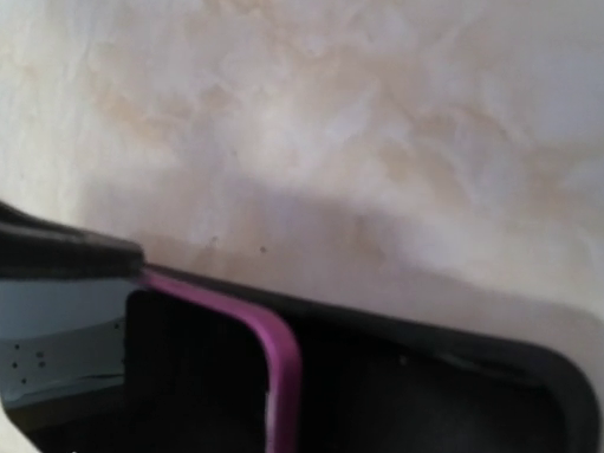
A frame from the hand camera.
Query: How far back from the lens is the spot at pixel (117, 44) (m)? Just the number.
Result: 0.209
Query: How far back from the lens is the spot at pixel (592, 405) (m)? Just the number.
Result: 0.097
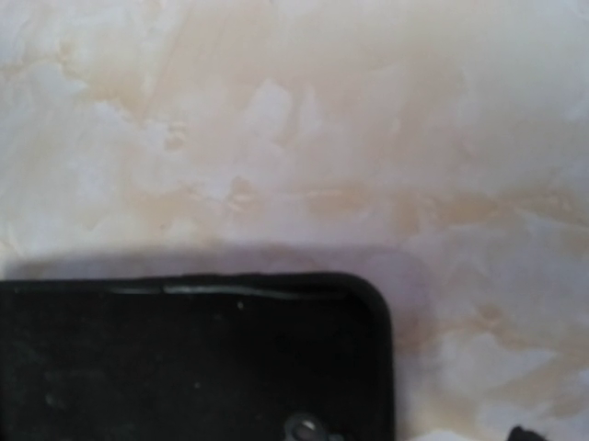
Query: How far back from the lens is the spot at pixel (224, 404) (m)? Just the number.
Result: 0.129
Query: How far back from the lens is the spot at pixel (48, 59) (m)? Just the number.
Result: 0.160
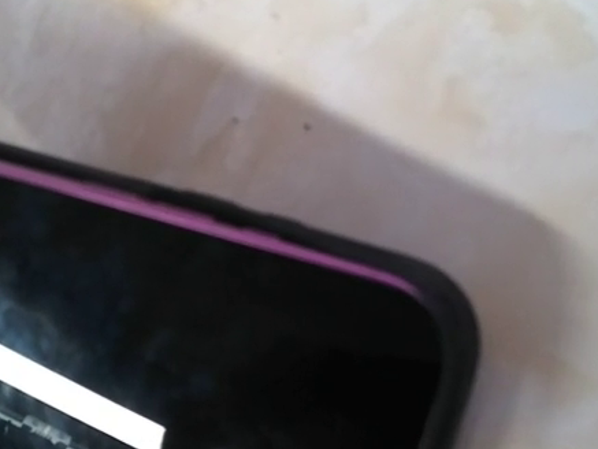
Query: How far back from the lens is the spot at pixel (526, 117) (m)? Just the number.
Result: 0.115
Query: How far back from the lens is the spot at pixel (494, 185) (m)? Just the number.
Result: 0.116
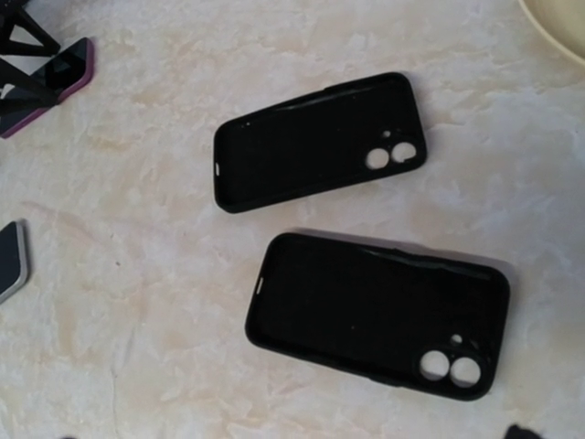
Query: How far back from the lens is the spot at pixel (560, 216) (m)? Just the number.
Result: 0.251
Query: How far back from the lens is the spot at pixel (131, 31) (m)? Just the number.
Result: 0.463
